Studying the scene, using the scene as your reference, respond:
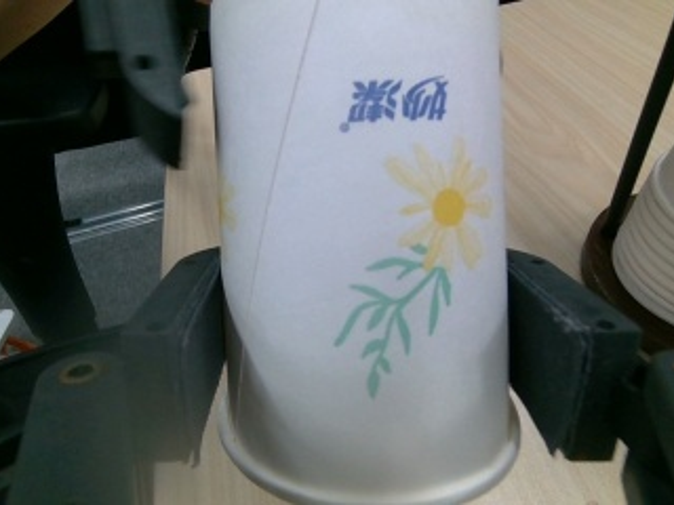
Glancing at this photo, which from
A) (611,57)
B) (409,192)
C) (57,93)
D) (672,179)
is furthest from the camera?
(611,57)

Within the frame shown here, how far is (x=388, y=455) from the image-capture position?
6.4 cm

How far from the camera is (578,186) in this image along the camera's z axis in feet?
0.859

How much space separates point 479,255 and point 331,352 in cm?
2.5

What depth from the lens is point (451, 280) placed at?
0.209 feet

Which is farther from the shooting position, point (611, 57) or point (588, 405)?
point (611, 57)

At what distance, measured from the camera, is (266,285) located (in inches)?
2.53

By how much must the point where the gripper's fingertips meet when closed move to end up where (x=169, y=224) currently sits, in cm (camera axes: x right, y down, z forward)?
(-10.6, -2.4, 16.2)

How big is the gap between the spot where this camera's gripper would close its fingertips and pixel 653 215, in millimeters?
134

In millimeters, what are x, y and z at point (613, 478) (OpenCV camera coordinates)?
(95, 78, 160)

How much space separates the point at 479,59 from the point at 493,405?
5.1 centimetres

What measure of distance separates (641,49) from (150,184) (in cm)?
136.1

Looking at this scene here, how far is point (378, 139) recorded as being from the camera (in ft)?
0.197

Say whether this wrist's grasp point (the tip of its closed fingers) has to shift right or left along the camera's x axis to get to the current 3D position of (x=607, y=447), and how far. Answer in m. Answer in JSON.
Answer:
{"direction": "right", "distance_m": 0.036}

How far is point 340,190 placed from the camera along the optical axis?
60 millimetres

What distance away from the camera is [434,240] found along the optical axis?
6.2 cm

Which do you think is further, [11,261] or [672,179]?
[11,261]

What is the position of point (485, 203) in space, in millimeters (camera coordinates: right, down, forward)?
(21, -7, 67)

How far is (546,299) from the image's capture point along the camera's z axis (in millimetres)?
74

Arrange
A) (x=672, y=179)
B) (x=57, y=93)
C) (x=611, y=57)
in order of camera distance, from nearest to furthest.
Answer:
(x=672, y=179) < (x=57, y=93) < (x=611, y=57)

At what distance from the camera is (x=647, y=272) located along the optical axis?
0.608 ft

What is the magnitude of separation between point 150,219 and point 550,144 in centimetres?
123.2

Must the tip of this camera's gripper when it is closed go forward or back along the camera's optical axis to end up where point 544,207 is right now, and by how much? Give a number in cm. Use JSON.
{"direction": "forward", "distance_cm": 14.0}

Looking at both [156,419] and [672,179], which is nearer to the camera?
[156,419]

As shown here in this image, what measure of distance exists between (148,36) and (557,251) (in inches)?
8.36

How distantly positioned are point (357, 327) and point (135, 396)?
0.104 ft

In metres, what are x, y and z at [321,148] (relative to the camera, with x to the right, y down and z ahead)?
(-0.002, -0.014, 0.060)
